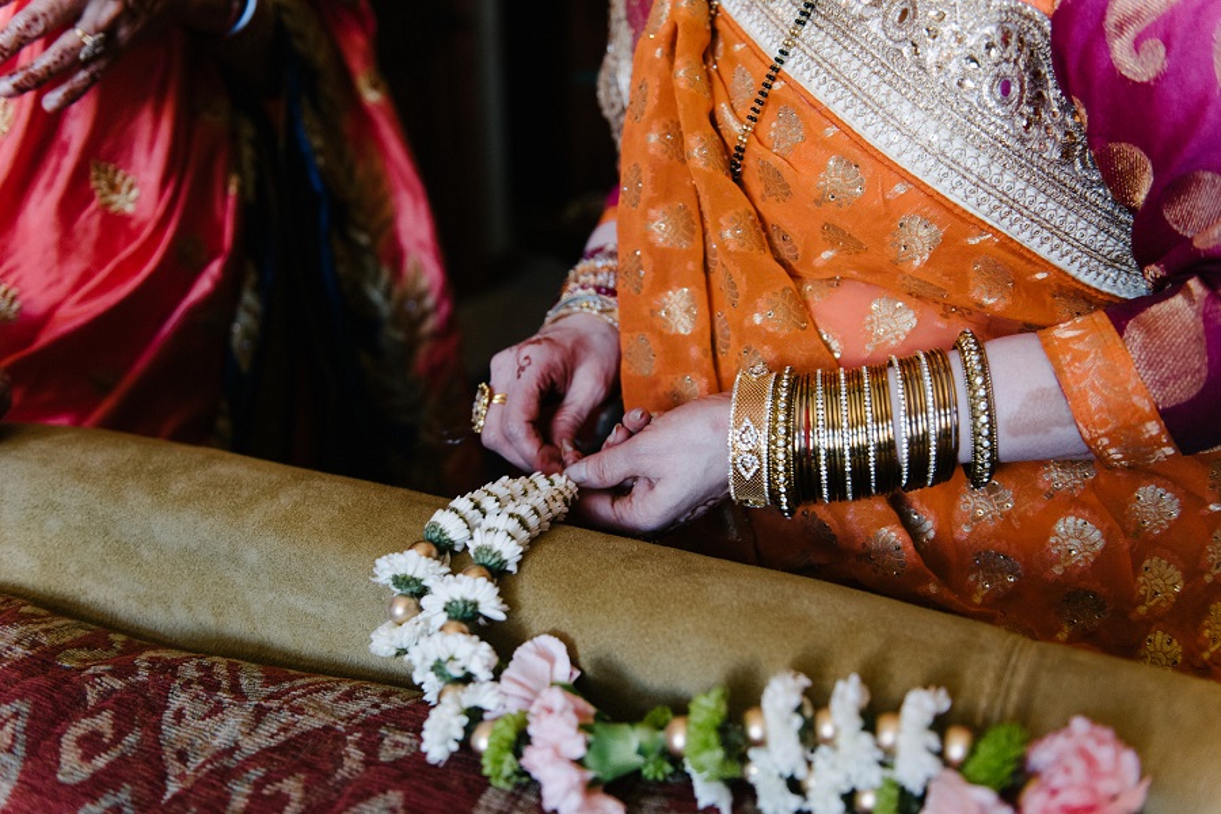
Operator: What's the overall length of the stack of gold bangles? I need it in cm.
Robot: About 11.8 centimetres, I think.
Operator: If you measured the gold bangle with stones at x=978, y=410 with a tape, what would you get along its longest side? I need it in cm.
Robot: Looks like 6.6 centimetres.
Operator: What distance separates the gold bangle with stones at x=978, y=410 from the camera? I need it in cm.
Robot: 55.7 centimetres.
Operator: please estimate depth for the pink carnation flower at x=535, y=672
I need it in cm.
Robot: I'd estimate 51.0 centimetres.
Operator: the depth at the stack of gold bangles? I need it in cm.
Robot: Maybe 56.7 centimetres.
